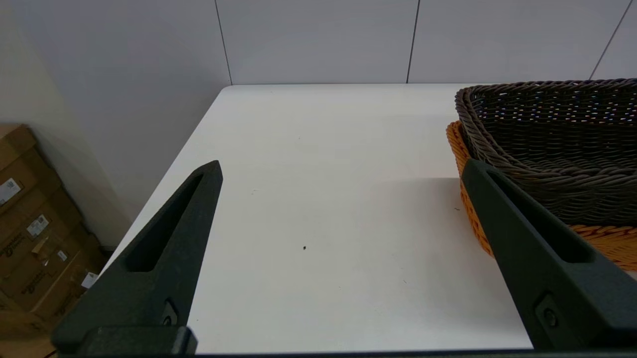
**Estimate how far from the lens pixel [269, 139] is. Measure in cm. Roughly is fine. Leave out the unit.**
54

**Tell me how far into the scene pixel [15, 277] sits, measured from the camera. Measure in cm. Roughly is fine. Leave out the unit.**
87

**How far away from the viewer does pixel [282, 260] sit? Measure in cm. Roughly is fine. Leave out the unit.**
35

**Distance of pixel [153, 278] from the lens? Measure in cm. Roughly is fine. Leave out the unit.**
7

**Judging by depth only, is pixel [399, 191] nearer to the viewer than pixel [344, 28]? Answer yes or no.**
yes

